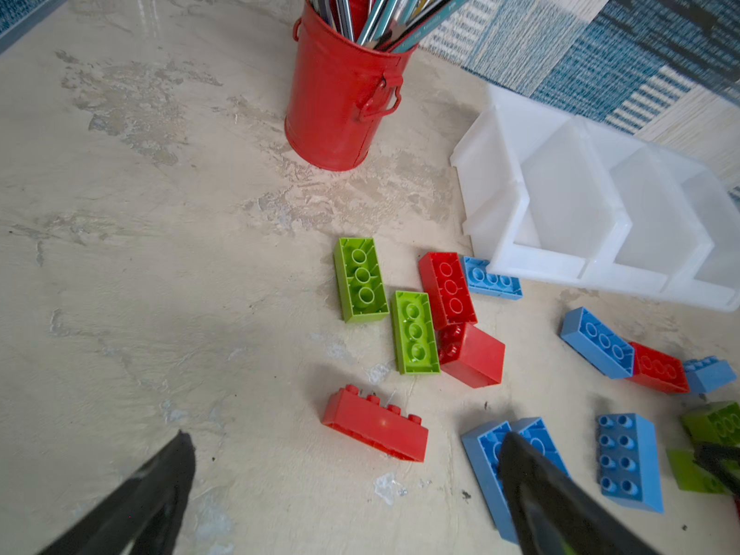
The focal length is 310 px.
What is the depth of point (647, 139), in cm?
56.0
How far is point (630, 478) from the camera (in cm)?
24.8
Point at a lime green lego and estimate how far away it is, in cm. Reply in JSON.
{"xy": [704, 426], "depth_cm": 30.4}
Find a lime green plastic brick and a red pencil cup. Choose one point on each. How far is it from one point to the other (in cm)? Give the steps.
Lime green plastic brick: pixel (411, 313), depth ≈ 26.8 cm
Red pencil cup: pixel (347, 77), depth ≈ 23.4 cm
Offset in the image plane ≈ 17.9 cm
Depth offset = 26.8 - 23.4 = 3.4 cm
Straight-line distance = √(offset in the image plane² + depth offset²) = √(17.9² + 3.4²) = 18.2 cm
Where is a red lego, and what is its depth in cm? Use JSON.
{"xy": [356, 415], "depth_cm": 19.5}
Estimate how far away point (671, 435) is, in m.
0.310
